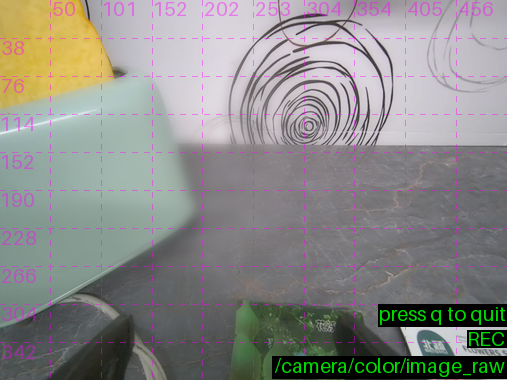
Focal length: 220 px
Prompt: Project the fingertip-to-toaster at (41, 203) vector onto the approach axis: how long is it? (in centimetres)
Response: Along where the gripper points, the separation between its tips and the toaster at (41, 203) is 8.4 cm.

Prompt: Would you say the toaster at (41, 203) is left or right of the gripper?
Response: To center on the toaster at (41, 203), the arm must translate left.

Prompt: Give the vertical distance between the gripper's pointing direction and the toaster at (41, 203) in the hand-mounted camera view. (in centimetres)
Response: Aligning the fingers with the toaster at (41, 203), as seen in the wrist camera, takes a vertical move of 1.0 cm up.

